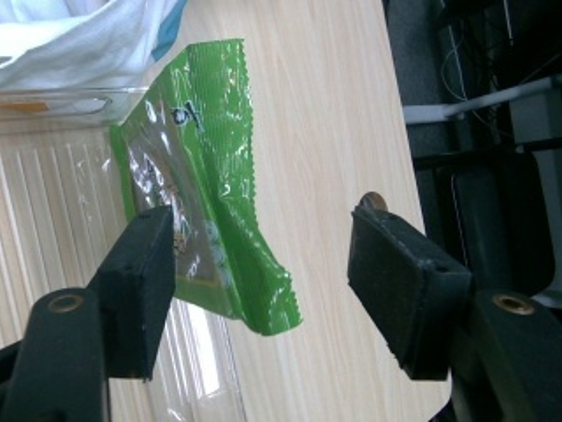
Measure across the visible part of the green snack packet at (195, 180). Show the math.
True span: about 10.4 cm
Edges: (170, 64), (224, 315)
Span in pixels = sqrt((224 - 170)^2 + (315 - 64)^2) = 257 px
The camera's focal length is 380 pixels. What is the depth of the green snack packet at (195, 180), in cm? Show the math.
Distance = focal length * true span / span in pixels = 380 * 10.4 / 257 = 15.4 cm
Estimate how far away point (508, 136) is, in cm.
150.7
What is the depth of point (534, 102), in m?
1.255
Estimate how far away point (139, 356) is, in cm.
7.3
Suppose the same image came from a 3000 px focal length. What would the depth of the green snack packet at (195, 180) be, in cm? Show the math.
Distance = focal length * true span / span in pixels = 3000 * 10.4 / 257 = 121.4 cm
